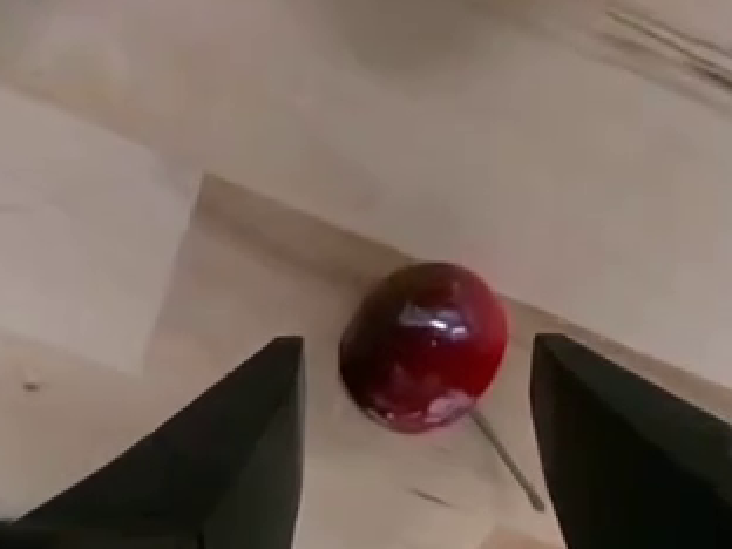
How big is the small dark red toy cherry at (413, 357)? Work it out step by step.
Real span ≈ 2.4 cm
Opposite edges: (363, 408), (486, 285)
Span in the image = √((486 − 363)² + (408 − 285)²) = 174 px
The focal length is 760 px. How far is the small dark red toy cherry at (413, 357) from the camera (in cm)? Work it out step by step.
Distance from the camera = focal length × real span ÷ span in the image = 760 × 2.4 ÷ 174 = 10.5 cm
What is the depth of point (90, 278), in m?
0.121
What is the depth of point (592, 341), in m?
0.114
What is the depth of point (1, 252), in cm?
12.1
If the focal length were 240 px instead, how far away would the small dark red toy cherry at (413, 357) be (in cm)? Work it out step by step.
Distance from the camera = focal length × real span ÷ span in the image = 240 × 2.4 ÷ 174 = 3.3 cm
